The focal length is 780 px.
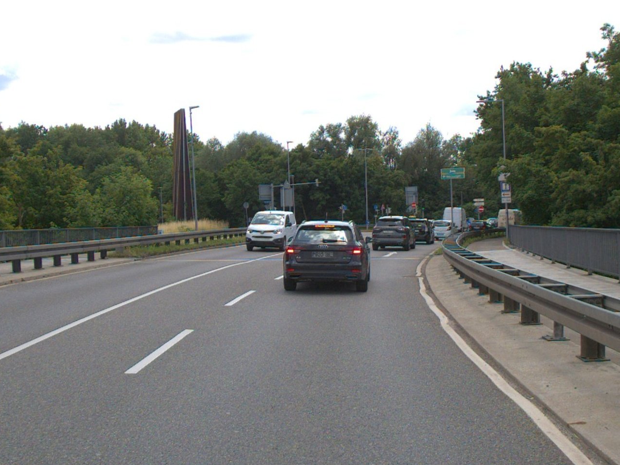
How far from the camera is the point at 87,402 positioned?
6452mm

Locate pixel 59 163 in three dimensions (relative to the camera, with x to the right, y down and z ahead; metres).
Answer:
(-12.54, -3.29, 38.97)

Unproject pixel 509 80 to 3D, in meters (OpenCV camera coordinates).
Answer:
(13.54, -9.85, 53.11)

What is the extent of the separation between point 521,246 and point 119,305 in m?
21.4

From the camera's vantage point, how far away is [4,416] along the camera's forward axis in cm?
600

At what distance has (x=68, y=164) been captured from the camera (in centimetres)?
3947

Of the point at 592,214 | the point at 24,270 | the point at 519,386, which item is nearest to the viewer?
the point at 519,386

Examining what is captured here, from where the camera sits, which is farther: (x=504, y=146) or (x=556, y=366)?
(x=504, y=146)

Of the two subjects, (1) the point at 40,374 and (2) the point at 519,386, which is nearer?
(2) the point at 519,386

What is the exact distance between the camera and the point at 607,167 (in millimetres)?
37466

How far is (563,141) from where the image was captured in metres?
41.8

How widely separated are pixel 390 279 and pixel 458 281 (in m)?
2.93

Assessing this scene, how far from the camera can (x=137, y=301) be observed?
14.4 m

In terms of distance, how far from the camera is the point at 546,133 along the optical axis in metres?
41.7

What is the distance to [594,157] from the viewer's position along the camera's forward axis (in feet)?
137

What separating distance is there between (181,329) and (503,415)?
5.52 metres

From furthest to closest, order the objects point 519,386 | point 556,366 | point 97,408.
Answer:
point 556,366, point 519,386, point 97,408

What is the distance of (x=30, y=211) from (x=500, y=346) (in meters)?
32.7

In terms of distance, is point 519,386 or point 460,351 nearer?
point 519,386

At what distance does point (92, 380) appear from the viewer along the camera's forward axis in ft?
24.2

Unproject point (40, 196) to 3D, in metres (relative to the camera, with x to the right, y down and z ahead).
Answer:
(-13.45, -1.70, 38.94)

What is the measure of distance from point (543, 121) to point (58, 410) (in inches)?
1703

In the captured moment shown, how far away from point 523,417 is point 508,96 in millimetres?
49174
